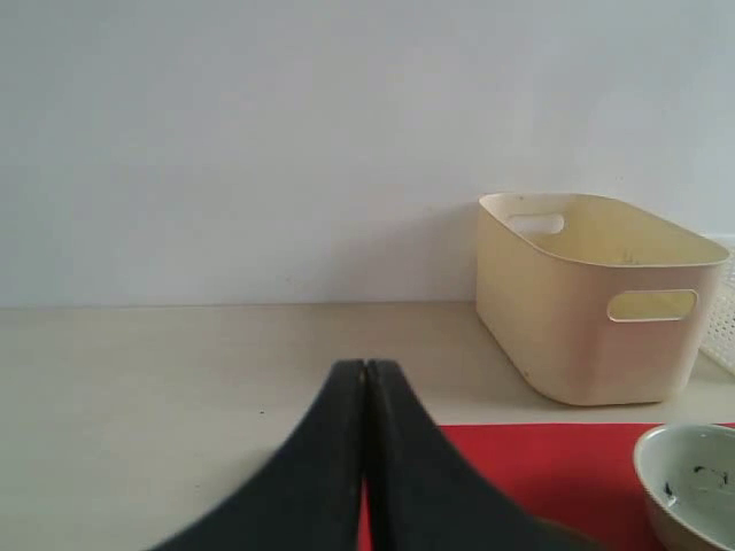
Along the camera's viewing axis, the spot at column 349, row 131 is 24 inches out.
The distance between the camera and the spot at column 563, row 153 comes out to 26 inches.
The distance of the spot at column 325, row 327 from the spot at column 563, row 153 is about 13 inches.
